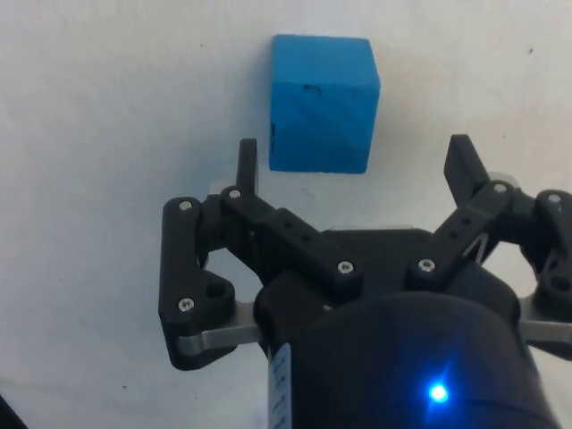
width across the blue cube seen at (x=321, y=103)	48mm
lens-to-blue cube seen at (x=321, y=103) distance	248mm
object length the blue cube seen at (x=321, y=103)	68mm
